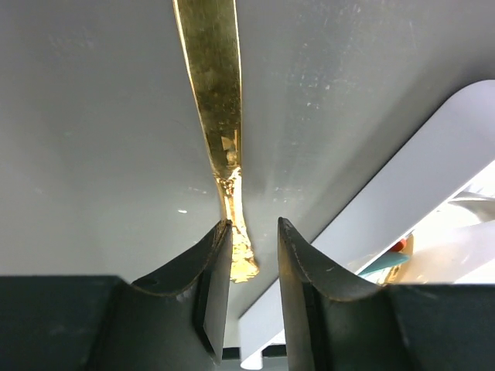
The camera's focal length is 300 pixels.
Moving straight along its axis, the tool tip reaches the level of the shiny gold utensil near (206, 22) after 2.2 centimeters.
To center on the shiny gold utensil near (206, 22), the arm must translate left.
